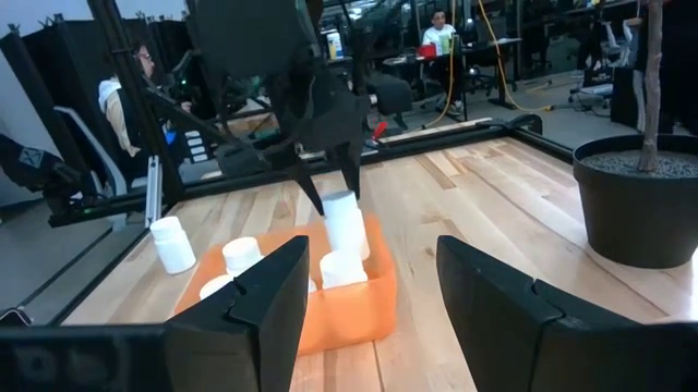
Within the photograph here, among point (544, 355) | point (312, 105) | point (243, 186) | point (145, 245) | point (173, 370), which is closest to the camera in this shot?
point (173, 370)

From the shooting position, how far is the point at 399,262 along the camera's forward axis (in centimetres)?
40.2

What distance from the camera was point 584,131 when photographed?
2811mm

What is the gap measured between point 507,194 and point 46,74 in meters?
4.274

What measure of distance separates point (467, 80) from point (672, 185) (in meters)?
3.919

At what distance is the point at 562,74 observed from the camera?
3.845 metres

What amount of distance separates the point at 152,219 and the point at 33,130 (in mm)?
3877

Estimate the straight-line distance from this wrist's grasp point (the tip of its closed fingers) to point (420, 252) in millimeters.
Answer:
318

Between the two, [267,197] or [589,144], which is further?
[267,197]

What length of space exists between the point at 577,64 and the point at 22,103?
559.2 cm

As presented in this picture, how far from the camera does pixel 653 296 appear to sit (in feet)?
0.957

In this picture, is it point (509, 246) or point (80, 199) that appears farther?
point (80, 199)

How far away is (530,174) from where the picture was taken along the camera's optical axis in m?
0.551

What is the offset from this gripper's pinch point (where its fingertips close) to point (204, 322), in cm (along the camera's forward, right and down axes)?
(-5.1, -3.4, 0.2)

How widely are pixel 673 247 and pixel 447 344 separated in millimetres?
216

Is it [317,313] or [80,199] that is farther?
[80,199]

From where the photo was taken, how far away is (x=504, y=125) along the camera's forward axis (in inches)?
29.31

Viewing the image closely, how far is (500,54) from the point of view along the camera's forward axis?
371.1cm

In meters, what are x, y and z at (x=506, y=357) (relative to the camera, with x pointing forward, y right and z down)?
(0.071, 0.032, 0.033)

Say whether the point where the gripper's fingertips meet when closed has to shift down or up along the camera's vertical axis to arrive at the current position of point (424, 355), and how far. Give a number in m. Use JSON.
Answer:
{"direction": "down", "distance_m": 0.108}

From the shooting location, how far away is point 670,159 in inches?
13.02

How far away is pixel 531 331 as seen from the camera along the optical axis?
63mm

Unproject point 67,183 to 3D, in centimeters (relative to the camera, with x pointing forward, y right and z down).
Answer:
(74.4, -59.3, -2.7)

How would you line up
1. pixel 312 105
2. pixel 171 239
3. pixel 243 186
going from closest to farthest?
1. pixel 312 105
2. pixel 171 239
3. pixel 243 186

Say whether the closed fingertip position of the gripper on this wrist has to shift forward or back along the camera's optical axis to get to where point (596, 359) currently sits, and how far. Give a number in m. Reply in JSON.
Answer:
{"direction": "back", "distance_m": 0.059}

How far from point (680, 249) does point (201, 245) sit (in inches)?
22.27

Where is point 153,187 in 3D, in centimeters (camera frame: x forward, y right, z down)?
(69.4, -38.1, -1.6)
